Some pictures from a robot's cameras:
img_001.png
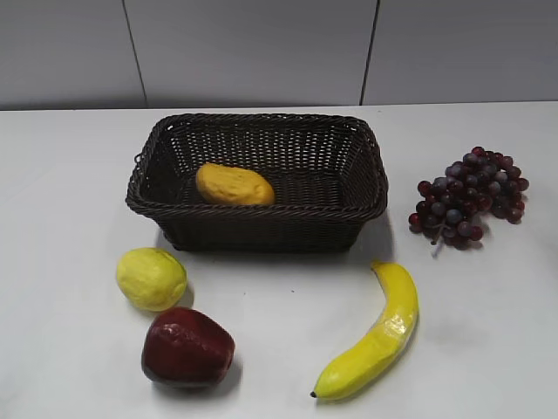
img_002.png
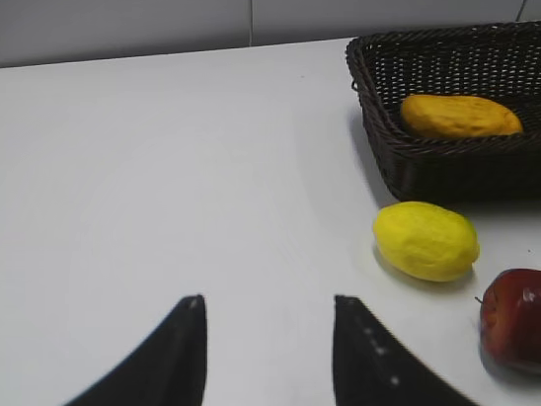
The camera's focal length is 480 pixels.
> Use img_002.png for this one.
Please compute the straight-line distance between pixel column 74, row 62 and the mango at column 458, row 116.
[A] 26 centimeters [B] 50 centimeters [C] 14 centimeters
[B]
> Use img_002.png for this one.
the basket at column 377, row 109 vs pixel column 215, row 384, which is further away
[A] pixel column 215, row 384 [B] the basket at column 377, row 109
[B]
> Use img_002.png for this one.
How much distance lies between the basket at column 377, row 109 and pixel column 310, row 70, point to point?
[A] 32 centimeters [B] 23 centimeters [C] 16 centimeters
[B]
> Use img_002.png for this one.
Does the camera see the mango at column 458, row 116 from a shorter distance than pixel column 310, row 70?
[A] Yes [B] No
[A]
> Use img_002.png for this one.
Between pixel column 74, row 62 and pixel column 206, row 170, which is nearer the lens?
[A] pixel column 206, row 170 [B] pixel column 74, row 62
[A]
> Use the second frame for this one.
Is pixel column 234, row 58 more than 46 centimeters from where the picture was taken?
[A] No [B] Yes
[B]
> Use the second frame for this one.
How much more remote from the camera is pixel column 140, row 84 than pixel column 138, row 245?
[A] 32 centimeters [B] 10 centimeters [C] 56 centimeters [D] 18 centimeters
[D]
